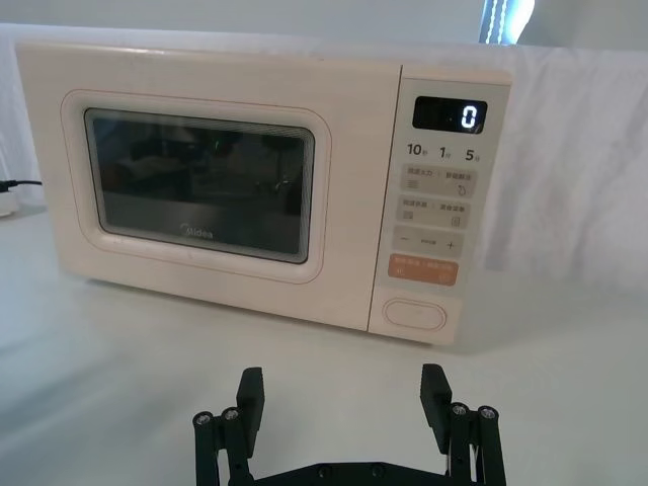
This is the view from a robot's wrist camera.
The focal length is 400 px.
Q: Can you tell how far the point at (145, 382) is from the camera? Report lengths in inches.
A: 13 inches.
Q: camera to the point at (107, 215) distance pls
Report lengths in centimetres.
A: 41 centimetres.
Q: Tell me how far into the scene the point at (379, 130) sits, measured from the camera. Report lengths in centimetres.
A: 31 centimetres.
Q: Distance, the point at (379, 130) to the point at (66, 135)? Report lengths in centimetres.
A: 29 centimetres.
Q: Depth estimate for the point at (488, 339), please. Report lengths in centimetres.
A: 41 centimetres.
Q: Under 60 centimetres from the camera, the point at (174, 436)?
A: Yep.
